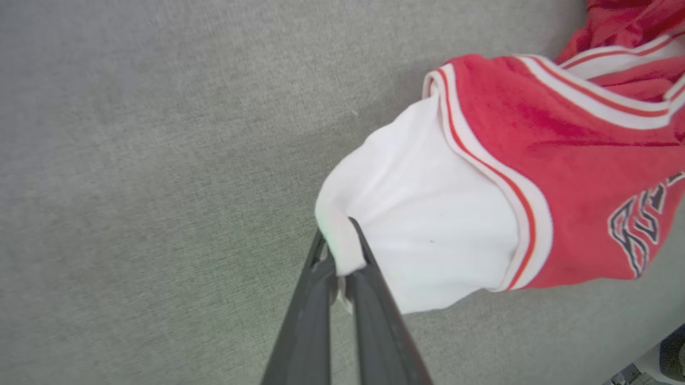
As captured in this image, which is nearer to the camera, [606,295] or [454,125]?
[454,125]

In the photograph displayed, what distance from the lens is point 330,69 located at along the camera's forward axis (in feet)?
0.532

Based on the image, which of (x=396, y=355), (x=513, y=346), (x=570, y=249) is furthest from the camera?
(x=513, y=346)

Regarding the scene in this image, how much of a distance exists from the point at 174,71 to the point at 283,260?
0.124 m

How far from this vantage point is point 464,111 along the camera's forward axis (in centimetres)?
13.8

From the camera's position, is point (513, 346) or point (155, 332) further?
point (513, 346)

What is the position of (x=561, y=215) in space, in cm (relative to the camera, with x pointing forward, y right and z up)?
(13.2, 11.3, -1.5)

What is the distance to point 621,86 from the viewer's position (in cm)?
15.1

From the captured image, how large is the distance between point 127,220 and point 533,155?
0.220 m

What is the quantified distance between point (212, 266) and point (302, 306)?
0.104 m

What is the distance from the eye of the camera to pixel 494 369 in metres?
0.185

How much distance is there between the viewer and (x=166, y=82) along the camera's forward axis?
0.482 ft

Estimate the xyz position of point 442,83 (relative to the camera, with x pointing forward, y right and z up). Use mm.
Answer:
(139, 54, 54)

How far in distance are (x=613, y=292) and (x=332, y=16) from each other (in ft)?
1.002

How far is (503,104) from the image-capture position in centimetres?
14.1

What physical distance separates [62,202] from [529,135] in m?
0.253

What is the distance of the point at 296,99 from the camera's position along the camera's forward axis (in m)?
0.158

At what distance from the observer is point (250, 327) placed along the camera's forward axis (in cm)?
14.9

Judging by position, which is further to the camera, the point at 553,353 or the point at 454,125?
the point at 553,353

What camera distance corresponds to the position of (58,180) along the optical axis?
0.135 metres

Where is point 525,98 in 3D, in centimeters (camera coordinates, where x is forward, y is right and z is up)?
(14.0, 10.0, 4.7)

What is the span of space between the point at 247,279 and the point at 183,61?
0.425 ft

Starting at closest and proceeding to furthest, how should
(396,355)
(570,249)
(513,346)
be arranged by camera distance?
(396,355) < (570,249) < (513,346)
